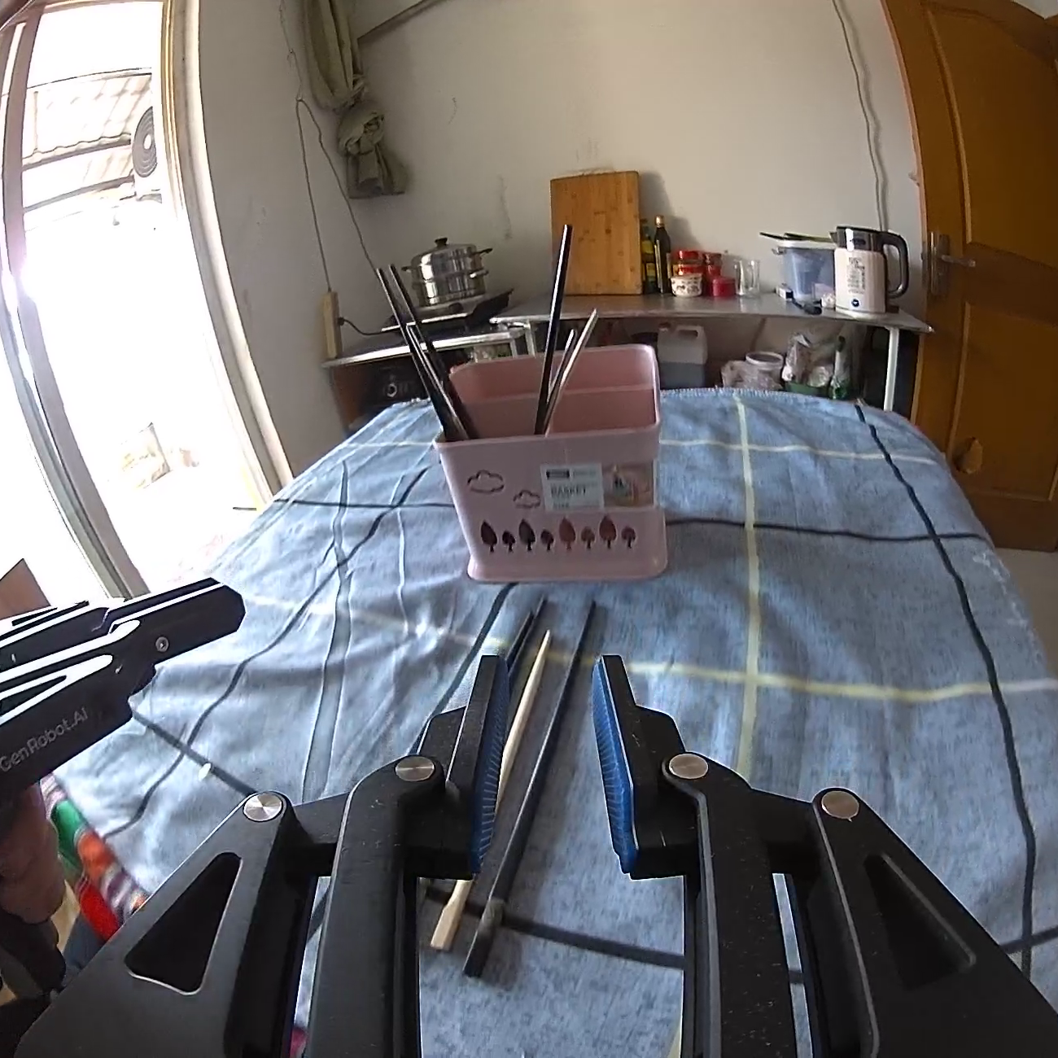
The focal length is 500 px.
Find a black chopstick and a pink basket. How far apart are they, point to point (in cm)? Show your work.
Black chopstick: pixel (542, 413), depth ≈ 29.6 cm
Pink basket: pixel (565, 504), depth ≈ 32.8 cm
Gap in the image plane ≈ 5.6 cm
Depth gap = 32.8 - 29.6 = 3.2 cm
Straight-line distance = sqrt(gap in the image plane^2 + depth gap^2) = sqrt(5.6^2 + 3.2^2) = 6.4 cm
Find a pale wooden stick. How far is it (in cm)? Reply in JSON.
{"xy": [452, 912], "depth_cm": 17.3}
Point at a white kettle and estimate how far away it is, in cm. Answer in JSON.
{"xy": [863, 291], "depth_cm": 93.2}
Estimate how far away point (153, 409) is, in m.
2.921
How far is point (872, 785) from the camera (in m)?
0.184
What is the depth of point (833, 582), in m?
0.302
